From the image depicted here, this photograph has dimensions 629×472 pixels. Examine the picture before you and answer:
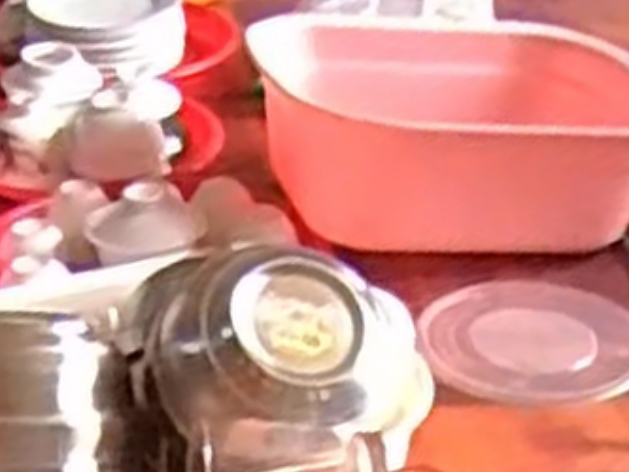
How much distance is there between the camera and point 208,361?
2.385 ft

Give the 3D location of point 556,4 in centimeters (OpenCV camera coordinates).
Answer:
(24.8, -23.9, 154.5)

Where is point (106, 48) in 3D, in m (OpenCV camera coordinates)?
(-0.197, -0.178, 1.388)

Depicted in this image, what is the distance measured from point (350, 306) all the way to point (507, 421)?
20.8cm

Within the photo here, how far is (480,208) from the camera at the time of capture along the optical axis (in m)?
1.03

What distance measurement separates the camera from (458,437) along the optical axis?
2.893 feet

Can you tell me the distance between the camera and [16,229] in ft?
3.46

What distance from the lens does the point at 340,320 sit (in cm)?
72.0

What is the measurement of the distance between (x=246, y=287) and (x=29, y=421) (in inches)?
4.75

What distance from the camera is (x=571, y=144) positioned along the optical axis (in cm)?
101.1

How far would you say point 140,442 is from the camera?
752 mm

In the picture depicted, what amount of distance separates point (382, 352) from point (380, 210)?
295mm

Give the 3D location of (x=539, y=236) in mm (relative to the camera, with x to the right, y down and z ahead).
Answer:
(159, 0, 1072)

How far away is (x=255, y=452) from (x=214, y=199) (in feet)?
1.41

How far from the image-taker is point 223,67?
55.10 inches

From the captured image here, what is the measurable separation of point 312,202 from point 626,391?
24.4 centimetres

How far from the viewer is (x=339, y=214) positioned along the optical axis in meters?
1.03
